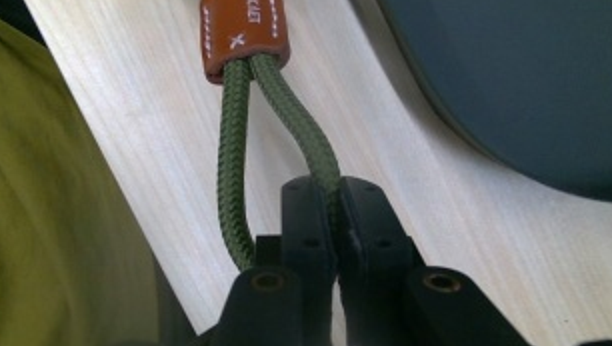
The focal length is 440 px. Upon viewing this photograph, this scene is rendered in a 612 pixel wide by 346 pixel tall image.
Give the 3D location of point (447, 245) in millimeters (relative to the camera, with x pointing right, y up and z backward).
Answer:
(58, -30, -179)

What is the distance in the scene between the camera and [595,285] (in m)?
0.174

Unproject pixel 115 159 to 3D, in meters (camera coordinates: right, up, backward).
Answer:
(-0.083, 0.006, -0.187)

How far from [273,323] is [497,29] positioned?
0.146 meters

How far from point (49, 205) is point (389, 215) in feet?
0.676

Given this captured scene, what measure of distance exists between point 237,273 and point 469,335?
0.461 feet

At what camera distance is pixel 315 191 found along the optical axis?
0.351 feet

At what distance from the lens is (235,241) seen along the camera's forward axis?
0.378 feet

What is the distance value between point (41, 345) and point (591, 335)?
271 millimetres

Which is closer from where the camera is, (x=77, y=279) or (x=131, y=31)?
(x=131, y=31)

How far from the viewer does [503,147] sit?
0.167 meters

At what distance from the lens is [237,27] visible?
12.5 cm

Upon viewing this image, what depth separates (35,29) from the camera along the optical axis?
0.846ft

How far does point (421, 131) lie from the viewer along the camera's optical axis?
0.175 metres

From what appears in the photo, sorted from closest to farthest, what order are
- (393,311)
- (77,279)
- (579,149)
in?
(393,311), (579,149), (77,279)

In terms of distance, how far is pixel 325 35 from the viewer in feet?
0.568

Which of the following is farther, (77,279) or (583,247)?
(77,279)

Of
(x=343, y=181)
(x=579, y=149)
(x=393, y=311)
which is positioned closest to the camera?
(x=393, y=311)

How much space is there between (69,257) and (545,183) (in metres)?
0.227

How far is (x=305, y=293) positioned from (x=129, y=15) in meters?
0.152

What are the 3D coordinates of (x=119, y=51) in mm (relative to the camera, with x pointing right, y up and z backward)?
(-79, 52, -182)

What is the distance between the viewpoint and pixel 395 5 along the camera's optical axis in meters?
0.166

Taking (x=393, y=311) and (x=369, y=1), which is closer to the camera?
(x=393, y=311)
